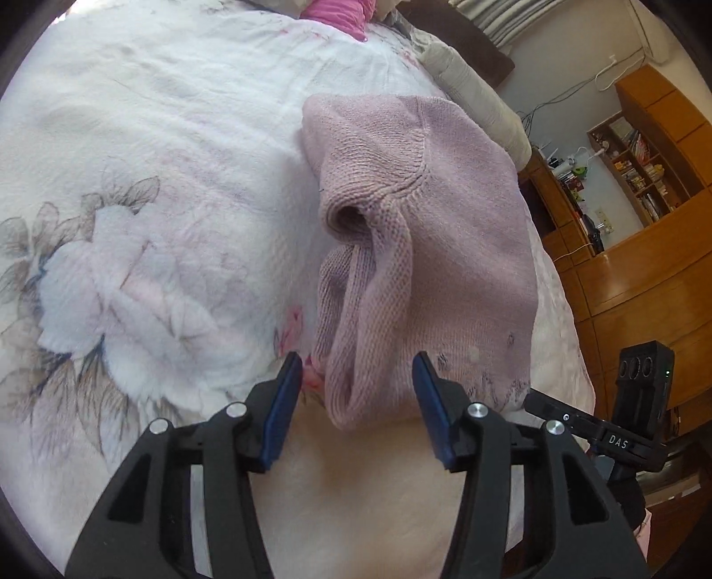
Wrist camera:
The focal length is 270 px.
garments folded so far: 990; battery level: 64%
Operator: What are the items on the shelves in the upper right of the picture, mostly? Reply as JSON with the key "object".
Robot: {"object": "books"}
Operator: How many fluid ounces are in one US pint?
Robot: 16 fluid ounces
Operator: Taking depth into account, what's the distance between the bed at (155, 178) and the spot at (186, 351) in centimetres? Leave out the unit.
Robot: 11.1
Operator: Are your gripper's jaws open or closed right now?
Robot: They are open
Operator: What's the camera depth reading for the spot at (186, 351) in centimetres? Leave out the unit.
Robot: 10.8
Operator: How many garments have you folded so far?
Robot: I have folded 990 garments so far.
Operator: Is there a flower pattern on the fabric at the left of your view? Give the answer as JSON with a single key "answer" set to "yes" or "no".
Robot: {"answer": "yes"}
